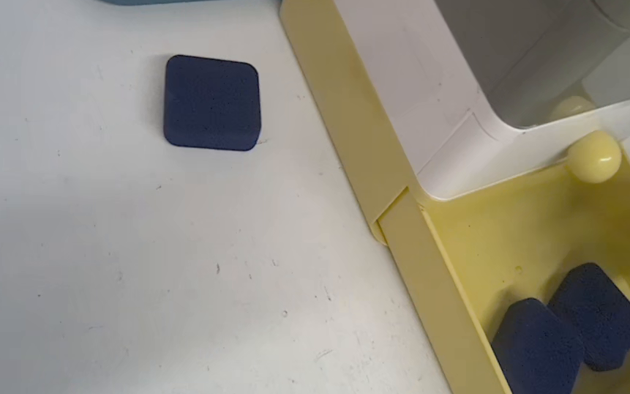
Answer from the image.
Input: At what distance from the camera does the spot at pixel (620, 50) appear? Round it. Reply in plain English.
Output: The depth is 0.17 metres.
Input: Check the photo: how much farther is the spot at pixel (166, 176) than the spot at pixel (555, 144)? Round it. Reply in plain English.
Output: Around 0.05 metres, I think.
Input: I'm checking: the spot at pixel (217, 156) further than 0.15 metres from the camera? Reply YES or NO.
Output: YES
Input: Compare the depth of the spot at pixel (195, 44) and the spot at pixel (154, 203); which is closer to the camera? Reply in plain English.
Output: The nearer one is the spot at pixel (154, 203).
